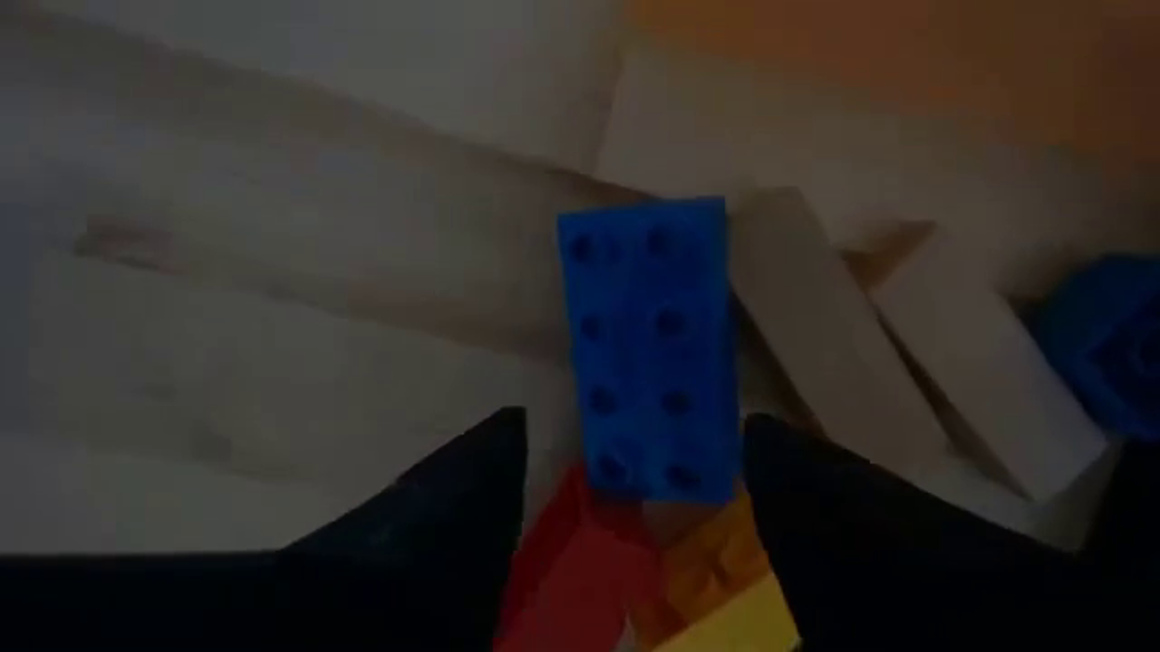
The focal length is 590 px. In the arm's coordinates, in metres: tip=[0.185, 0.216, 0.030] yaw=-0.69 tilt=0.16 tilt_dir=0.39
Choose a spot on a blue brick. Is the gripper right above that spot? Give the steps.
Blue brick: pixel (647, 345)
Going straight down, the gripper lands at: (630, 397)
Error right in the picture ≈ 0.003 m
Error up in the picture ≈ 0.012 m
Picture right, in the arm's axes = (cos(yaw), sin(yaw)) = (cos(-0.69), sin(-0.69)) = (0.771, -0.637)
Picture up, in the arm's axes = (-sin(yaw), cos(yaw)) = (0.637, 0.771)
Move = error right · picture right + error up · picture up = 0.003 · (0.771, -0.637) + 0.012 · (0.637, 0.771) = (0.010, 0.007) m
Target = tip + move = (0.185, 0.216) + (0.010, 0.007) = (0.195, 0.223) m
Distance to move = √(0.010² + 0.007²) = 0.012 m
Lined up (within 0.02 m)? 0.012 < 0.02, so yes
